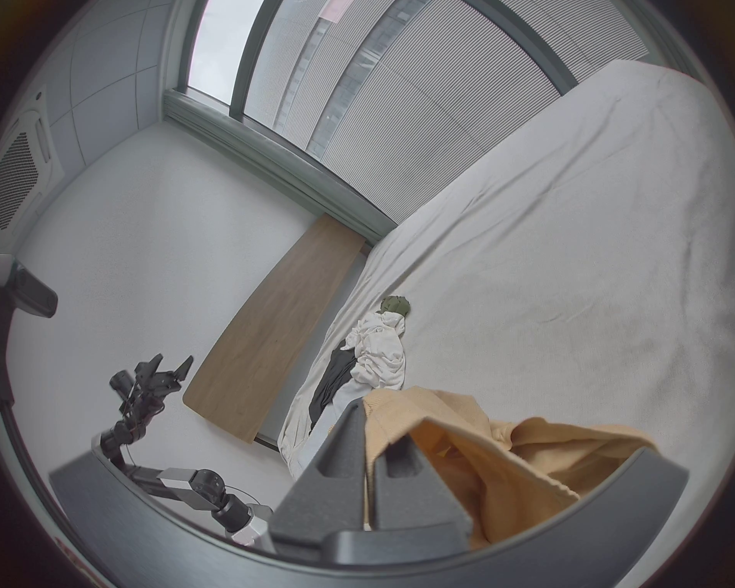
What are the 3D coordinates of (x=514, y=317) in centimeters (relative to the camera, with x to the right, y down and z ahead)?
(23.5, 3.7, 27.4)

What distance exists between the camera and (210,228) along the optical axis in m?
1.03

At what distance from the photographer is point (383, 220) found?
1382 millimetres

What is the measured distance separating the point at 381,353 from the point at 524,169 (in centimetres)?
67.4

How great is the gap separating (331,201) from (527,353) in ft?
4.67

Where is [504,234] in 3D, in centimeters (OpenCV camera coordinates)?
(31.2, -13.5, 39.2)

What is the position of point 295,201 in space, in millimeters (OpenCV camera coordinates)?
(-573, -737, 1461)

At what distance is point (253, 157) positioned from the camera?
1.18 meters

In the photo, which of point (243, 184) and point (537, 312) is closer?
point (537, 312)

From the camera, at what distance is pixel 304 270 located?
1211mm

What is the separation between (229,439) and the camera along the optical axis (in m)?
0.73

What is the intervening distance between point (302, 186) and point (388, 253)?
0.82 m

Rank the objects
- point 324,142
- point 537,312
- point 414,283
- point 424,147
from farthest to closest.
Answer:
1. point 324,142
2. point 424,147
3. point 414,283
4. point 537,312

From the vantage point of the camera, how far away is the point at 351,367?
582 millimetres

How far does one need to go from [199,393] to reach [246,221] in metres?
1.08

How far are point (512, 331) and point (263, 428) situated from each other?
1115 millimetres

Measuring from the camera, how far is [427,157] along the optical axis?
1044 millimetres

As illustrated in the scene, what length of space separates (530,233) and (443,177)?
39.07 inches

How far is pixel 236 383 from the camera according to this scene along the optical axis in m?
0.80

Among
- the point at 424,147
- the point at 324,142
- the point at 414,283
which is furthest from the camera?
the point at 324,142

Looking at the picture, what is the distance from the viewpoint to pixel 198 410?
0.67m

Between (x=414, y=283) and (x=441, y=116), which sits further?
(x=441, y=116)

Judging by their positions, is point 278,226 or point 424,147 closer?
point 424,147
